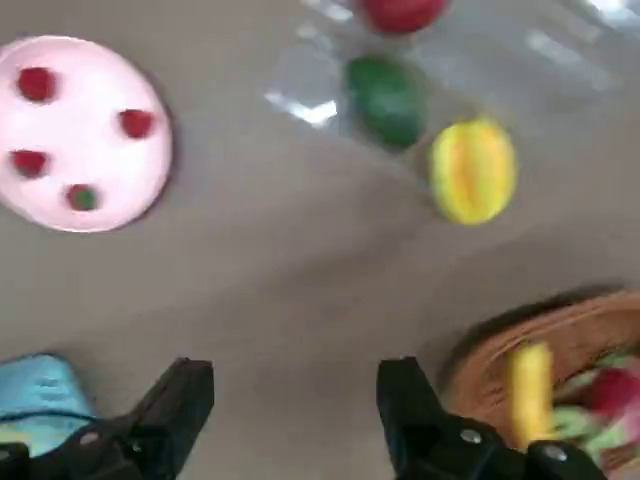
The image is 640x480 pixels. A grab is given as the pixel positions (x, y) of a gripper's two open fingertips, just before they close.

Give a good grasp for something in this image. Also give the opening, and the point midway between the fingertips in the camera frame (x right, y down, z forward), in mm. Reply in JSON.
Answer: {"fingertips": [[350, 123], [419, 79]], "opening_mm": 78, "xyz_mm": [60, -140, 378]}

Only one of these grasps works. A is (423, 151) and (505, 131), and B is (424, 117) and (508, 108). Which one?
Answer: A

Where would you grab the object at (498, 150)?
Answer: [[421, 166], [506, 136]]

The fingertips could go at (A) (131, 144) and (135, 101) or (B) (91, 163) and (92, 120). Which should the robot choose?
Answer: A

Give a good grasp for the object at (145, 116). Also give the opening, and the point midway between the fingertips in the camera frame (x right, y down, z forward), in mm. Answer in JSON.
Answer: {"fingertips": [[135, 98], [140, 148]], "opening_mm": 51, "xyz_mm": [-197, -129, 410]}

